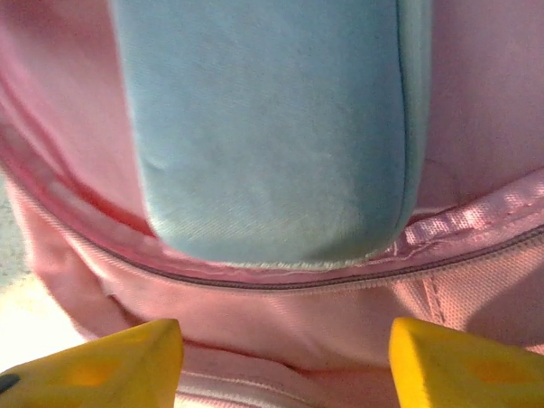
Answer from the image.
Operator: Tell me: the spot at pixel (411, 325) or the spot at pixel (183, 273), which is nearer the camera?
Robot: spot at pixel (411, 325)
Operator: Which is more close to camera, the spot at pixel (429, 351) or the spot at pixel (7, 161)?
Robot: spot at pixel (429, 351)
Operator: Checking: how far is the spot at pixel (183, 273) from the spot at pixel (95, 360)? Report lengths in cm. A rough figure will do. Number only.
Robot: 6
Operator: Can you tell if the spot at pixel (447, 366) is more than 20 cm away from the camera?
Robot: nope
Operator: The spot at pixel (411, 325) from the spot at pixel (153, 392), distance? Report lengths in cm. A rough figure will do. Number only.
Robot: 6
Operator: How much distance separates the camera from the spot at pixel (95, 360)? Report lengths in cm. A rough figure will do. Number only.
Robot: 7
